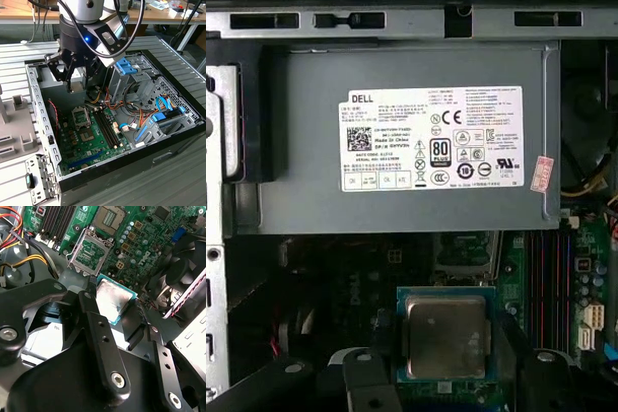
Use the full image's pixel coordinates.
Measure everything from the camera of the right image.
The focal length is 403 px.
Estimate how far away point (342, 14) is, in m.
0.157
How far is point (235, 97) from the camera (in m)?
0.155
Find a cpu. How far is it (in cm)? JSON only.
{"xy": [445, 334], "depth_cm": 15.1}
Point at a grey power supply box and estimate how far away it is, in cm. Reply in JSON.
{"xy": [399, 129], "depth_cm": 16.9}
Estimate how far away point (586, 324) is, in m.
0.317
